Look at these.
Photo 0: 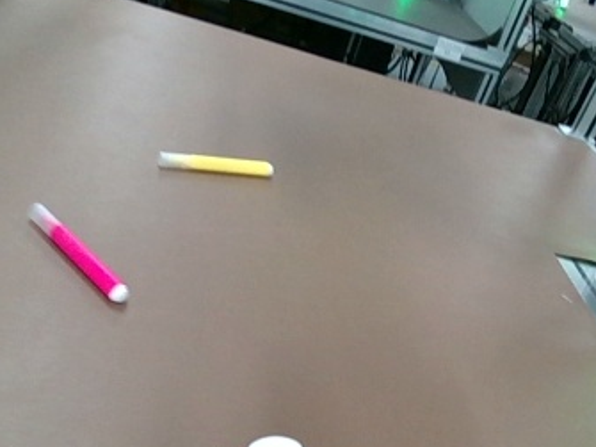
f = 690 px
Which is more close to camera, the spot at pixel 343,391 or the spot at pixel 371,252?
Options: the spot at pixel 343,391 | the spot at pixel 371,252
the spot at pixel 343,391

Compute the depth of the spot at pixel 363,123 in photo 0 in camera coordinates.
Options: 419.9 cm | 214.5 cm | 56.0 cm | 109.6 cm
109.6 cm

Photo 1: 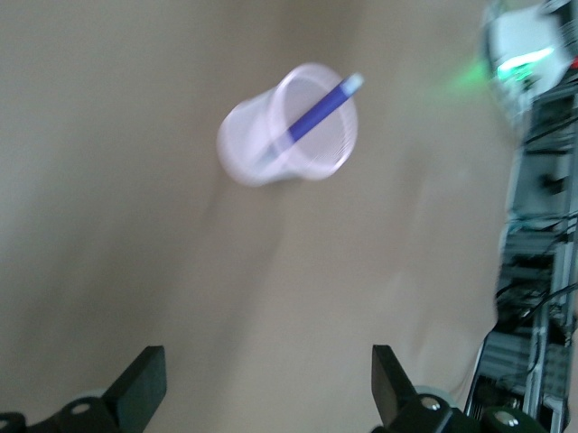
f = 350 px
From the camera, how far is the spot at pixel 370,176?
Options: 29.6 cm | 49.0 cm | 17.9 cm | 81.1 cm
49.0 cm

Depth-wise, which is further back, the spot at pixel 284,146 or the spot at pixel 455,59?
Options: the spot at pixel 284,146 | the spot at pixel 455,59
the spot at pixel 455,59

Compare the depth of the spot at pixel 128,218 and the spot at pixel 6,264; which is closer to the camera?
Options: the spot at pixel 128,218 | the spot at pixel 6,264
the spot at pixel 6,264

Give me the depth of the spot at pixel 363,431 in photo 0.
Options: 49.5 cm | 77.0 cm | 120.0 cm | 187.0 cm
49.5 cm

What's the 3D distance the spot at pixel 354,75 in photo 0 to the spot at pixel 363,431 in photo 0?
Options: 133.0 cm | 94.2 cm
94.2 cm

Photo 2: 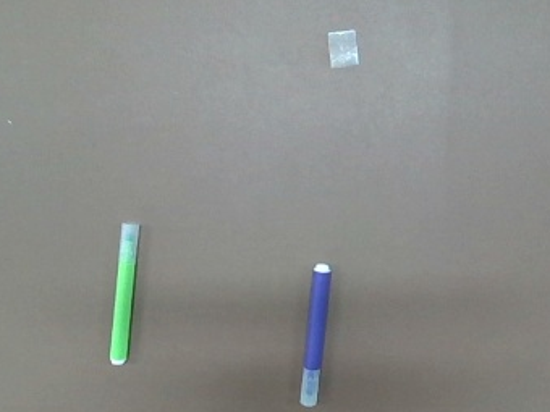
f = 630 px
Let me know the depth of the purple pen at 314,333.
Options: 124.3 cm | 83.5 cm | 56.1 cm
56.1 cm

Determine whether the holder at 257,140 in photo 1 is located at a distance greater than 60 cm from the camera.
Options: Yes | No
No

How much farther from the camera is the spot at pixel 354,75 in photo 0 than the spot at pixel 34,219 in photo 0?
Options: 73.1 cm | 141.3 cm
73.1 cm

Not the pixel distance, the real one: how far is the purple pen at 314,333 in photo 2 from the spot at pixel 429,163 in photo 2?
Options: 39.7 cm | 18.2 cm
18.2 cm

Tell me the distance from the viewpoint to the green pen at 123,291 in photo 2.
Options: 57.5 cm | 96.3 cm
57.5 cm

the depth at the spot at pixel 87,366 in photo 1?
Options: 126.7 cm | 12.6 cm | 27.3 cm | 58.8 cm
27.3 cm

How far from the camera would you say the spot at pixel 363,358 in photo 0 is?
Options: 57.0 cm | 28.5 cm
57.0 cm

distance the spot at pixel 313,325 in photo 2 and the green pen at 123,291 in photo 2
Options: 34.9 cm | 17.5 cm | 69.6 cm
17.5 cm

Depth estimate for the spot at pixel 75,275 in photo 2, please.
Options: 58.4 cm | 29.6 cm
58.4 cm

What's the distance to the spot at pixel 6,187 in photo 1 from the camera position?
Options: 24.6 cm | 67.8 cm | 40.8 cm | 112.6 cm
24.6 cm

